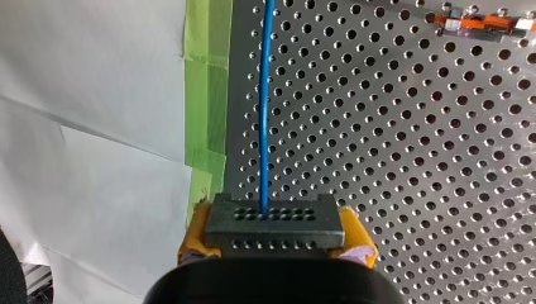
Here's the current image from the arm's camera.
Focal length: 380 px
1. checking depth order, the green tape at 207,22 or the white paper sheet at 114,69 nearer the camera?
The green tape.
